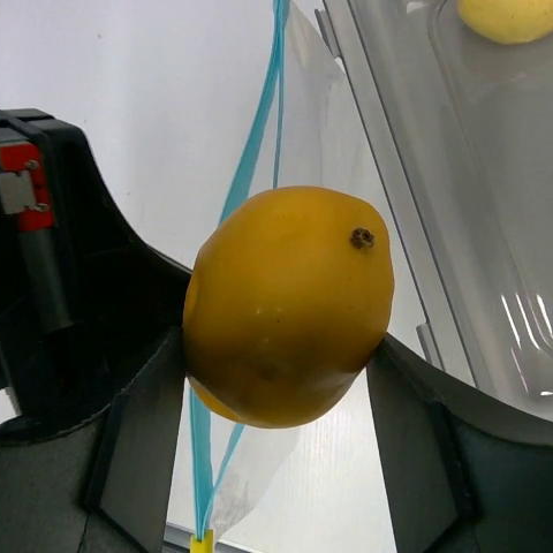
10 cm: is the yellow fruit at 286,313 wider than that? Reply YES or NO. NO
Tell me the distance from the viewpoint to the grey tray at 520,141. (Unit: centimeters) 32.7
